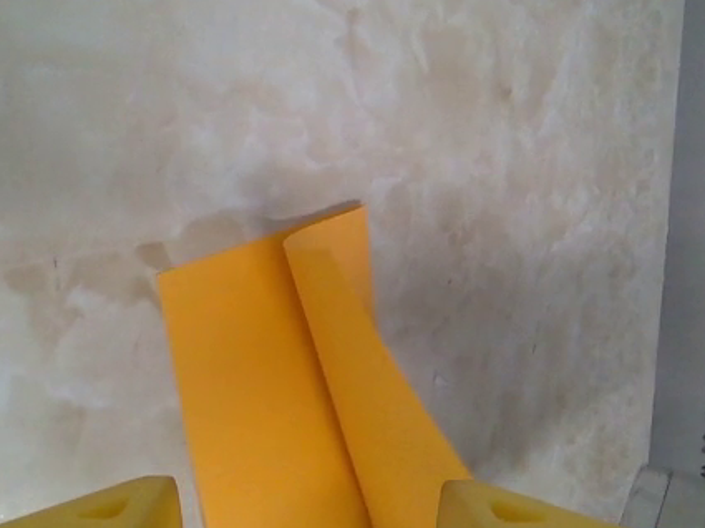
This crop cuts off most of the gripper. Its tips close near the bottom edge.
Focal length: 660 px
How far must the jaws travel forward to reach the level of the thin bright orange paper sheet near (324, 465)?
11.8 cm

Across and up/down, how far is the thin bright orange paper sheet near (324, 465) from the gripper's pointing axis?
0.6 cm to the right, 9.9 cm down

